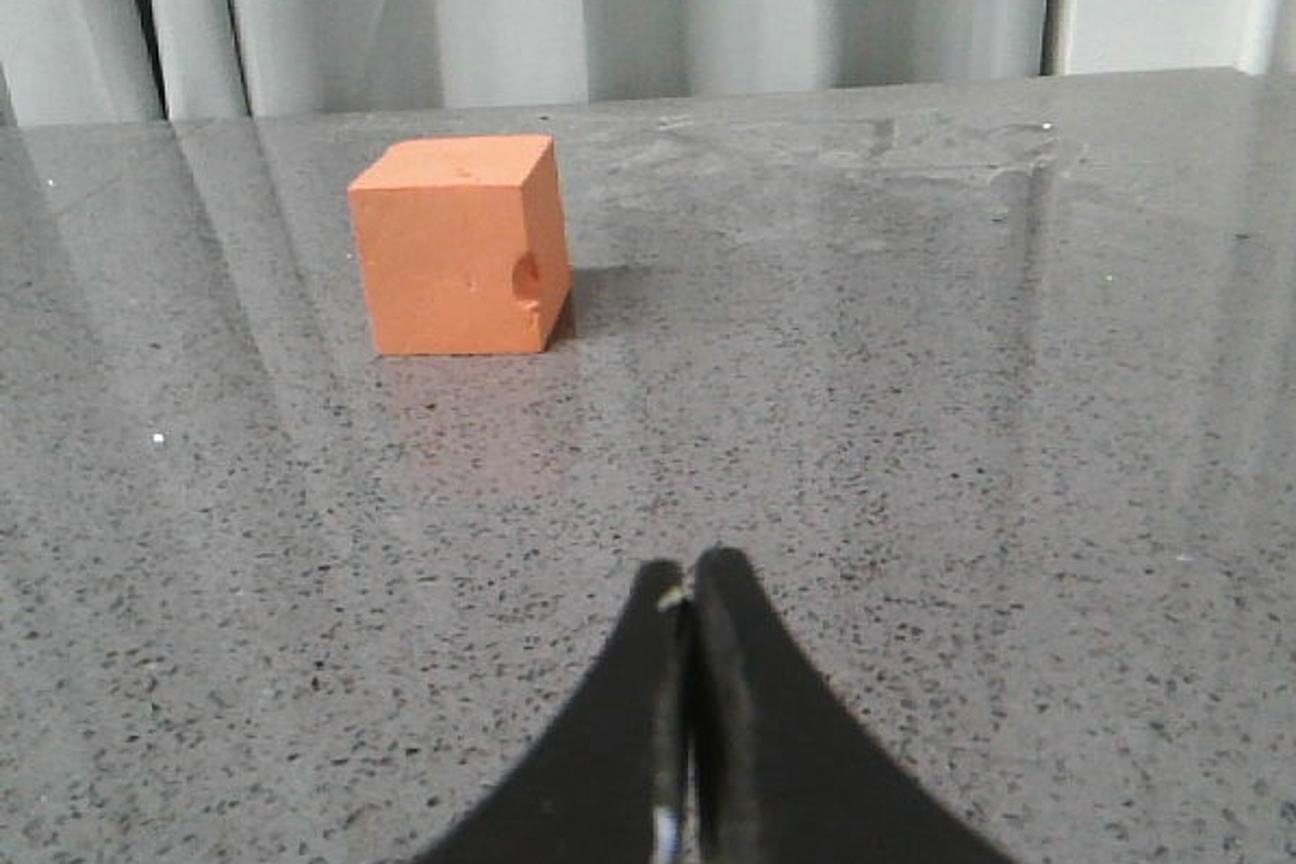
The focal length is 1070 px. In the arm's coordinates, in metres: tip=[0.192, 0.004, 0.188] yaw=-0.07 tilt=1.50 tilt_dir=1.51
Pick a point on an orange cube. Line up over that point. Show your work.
Orange cube: pixel (461, 244)
Where the gripper would land: below the image
Gap right in the image ≈ -0.085 m
Gap up in the image ≈ 0.248 m
Image right, in the arm's axes = (cos(yaw), sin(yaw)) = (cos(-0.07), sin(-0.07)) = (0.998, -0.070)
Image up, in the arm's axes = (-sin(yaw), cos(yaw)) = (0.070, 0.998)
Move = gap right × image right + gap up × image up = -0.085 × (0.998, -0.070) + 0.248 × (0.070, 0.998) = (-0.067, 0.253) m
New position = tip + move = (0.192, 0.004) + (-0.067, 0.253) = (0.125, 0.257) m
Length of the move = √((-0.067)² + 0.253²) = 0.262 m
Lined up already (within 0.02 m)? 0.262 ≥ 0.02, so no
